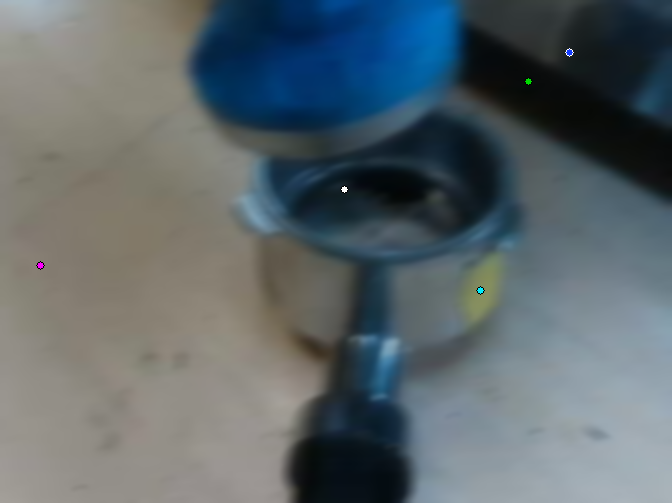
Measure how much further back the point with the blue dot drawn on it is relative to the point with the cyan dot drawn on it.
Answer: 51 mm
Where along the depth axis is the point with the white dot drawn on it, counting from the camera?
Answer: 262 mm
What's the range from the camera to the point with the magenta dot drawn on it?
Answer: 264 mm
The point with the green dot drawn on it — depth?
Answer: 301 mm
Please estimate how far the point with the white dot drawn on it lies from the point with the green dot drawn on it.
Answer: 73 mm
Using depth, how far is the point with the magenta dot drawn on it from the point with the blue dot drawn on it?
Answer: 148 mm
